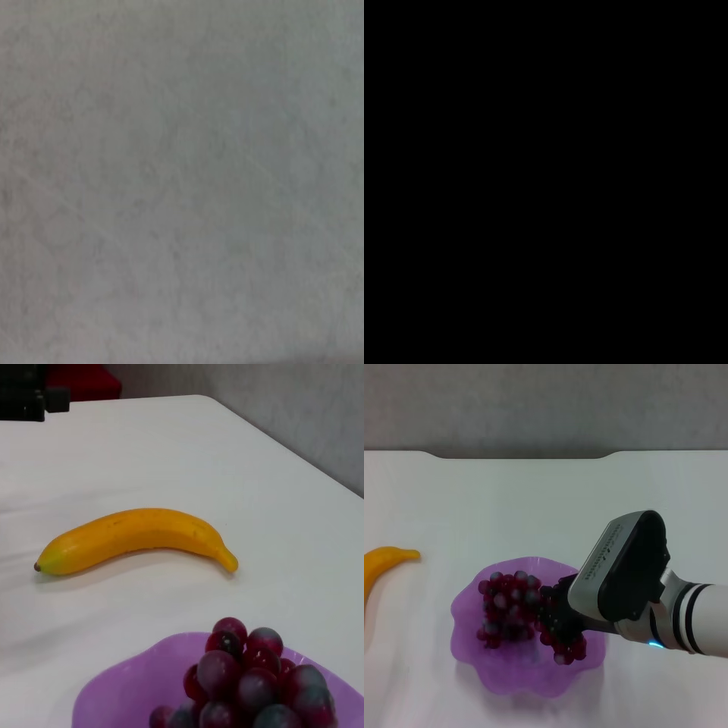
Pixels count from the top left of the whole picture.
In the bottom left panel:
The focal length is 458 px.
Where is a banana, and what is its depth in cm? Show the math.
Location: (134, 537)
Edges: (50, 543), (222, 539)
Span in pixels = √((222 − 50)² + (543 − 539)²) = 172 px
Actual span ≈ 17.2 cm
Distance = focal length × actual span / span in pixels = 458 × 17.2 / 172 = 45.8 cm
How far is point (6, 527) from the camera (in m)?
0.481
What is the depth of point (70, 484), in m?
0.560
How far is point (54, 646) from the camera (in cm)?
37.5
